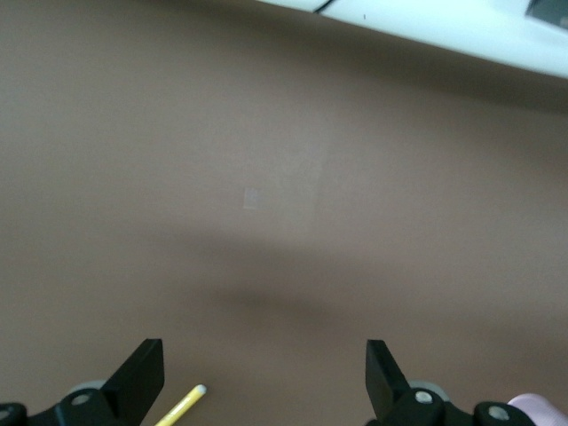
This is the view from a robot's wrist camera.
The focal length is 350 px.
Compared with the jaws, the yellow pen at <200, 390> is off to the left.
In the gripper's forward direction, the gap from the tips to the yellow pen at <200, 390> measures 33.1 cm.
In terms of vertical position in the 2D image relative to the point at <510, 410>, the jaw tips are further up.
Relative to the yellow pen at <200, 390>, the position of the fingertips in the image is higher.
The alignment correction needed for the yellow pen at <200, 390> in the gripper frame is 12.0 cm to the left and 22.8 cm down.
